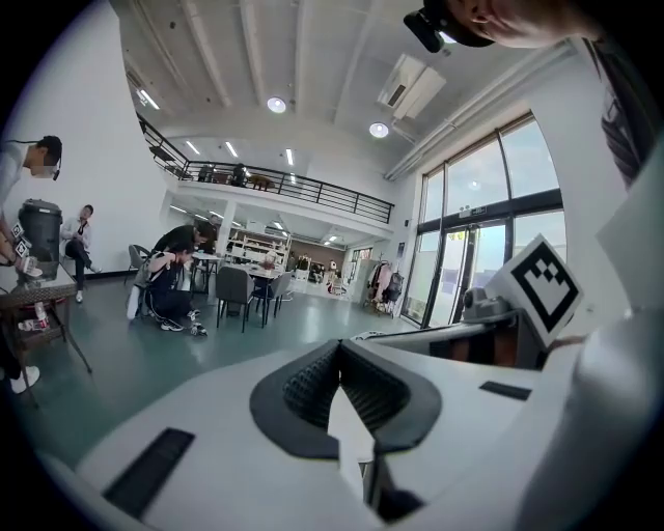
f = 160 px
Prompt: Please give distance of the surface at 427,132 from the surface at 297,306. No need to be exact. Tell me briefly.
Response: 5.8 metres or so.

Prompt: In this picture, how far from the camera is the surface at 360,122? No need to be exact. Tell me briefly.
Response: The camera is 4.0 metres from the surface at 360,122.

Prompt: Is the distance from the camera to the surface at 297,306 greater than the distance to the surface at 324,269?
Response: no

